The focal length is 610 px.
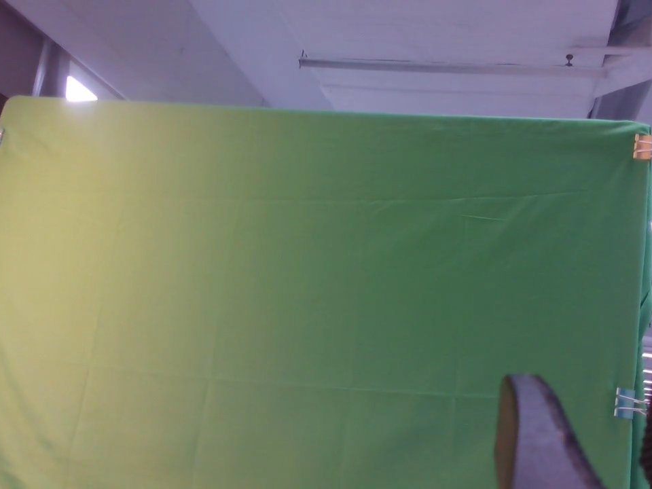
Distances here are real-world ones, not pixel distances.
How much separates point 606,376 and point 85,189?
2.499 ft

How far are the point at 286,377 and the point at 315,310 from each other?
9.3 cm

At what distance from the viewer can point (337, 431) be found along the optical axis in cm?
75.7

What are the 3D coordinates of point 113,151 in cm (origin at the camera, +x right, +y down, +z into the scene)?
(-31.3, -13.7, 95.1)

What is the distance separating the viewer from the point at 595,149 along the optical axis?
76.3cm

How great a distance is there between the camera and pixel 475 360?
734 mm

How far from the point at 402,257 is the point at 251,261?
20.8 centimetres

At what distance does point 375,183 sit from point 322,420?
1.034 feet

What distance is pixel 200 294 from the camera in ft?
2.818

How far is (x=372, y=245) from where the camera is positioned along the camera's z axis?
80.6cm

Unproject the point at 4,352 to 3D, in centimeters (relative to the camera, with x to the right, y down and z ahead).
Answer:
(-45.2, 15.4, 91.2)

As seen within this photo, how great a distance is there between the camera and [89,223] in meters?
0.930

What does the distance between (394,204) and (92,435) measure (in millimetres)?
507

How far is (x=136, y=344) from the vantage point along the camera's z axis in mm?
868

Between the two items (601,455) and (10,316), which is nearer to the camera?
(601,455)

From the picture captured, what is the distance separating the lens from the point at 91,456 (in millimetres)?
843

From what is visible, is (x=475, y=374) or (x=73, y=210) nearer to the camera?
(x=475, y=374)

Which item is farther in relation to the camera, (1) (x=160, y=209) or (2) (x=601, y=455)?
(1) (x=160, y=209)

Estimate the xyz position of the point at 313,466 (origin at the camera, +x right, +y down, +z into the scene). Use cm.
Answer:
(-1.5, 27.2, 75.4)

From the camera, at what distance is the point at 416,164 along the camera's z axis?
820 millimetres

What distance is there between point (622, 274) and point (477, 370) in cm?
20.9
